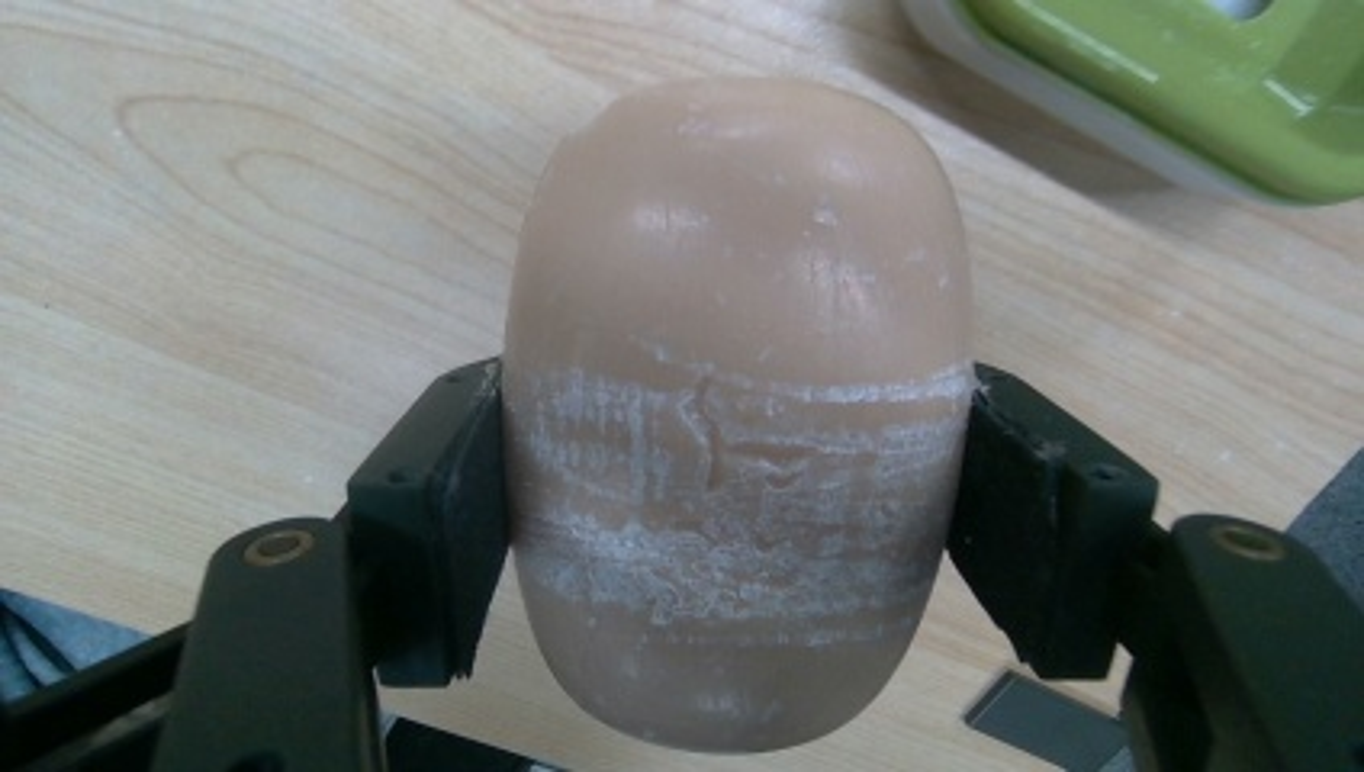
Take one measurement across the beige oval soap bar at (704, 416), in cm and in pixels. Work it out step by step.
True size: about 5.3 cm
Edge pixels: (506, 416), (963, 416)
Size in pixels = 963 - 506 = 457 px
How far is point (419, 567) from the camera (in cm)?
6.8
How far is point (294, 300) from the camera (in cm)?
14.8
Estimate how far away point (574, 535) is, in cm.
8.1
